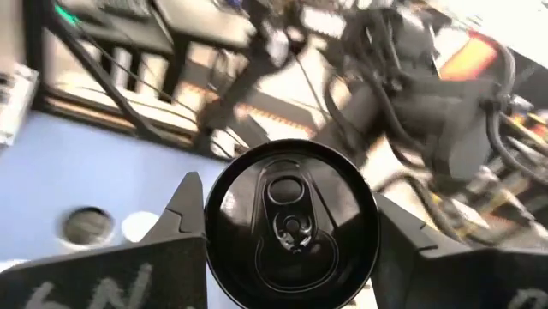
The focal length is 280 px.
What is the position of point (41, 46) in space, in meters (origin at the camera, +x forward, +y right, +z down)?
(0.510, -0.441, -0.203)

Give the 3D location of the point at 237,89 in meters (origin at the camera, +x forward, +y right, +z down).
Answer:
(0.598, -0.087, -0.142)

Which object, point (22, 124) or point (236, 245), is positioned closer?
point (236, 245)

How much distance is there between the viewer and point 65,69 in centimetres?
59.4

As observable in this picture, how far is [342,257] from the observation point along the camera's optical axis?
89mm

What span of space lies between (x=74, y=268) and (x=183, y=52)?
103.6 cm

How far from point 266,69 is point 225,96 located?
15.0cm

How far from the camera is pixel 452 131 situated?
0.209 meters

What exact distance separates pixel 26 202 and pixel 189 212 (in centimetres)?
55.8

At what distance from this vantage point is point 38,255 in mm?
414

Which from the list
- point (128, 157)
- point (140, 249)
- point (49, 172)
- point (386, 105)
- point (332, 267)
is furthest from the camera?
point (128, 157)

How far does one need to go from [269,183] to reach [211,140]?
66.6cm

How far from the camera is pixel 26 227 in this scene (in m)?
0.435

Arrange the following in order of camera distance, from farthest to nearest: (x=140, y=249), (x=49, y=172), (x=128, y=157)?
(x=128, y=157), (x=49, y=172), (x=140, y=249)

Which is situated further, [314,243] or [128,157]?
[128,157]

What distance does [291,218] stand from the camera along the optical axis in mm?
93

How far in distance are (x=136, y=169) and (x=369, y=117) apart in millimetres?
536

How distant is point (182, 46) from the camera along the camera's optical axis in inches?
37.16

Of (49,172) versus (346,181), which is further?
(49,172)

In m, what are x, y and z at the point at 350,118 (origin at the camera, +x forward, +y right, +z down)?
(0.278, 0.073, -0.038)

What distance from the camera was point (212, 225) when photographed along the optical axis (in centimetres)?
9.4

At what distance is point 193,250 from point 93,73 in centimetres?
63.1

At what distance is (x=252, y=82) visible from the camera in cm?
56.6
